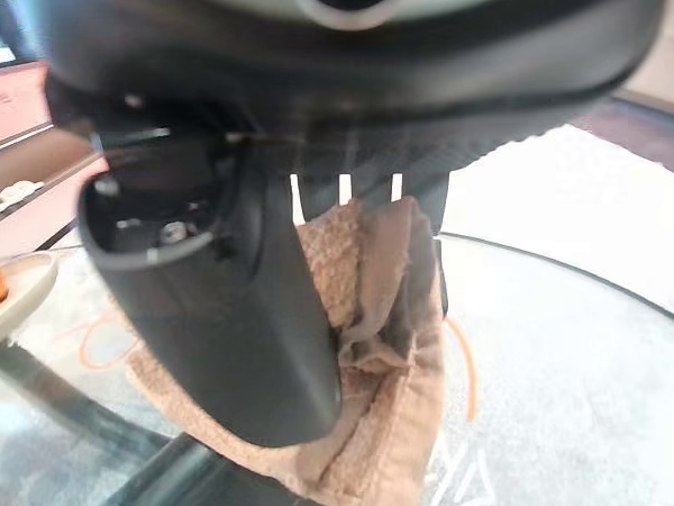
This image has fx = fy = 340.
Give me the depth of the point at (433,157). around 65 mm
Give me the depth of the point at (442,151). around 62 mm
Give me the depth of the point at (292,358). around 64 mm
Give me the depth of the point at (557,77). around 46 mm
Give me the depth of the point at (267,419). around 70 mm
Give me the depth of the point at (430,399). around 99 mm
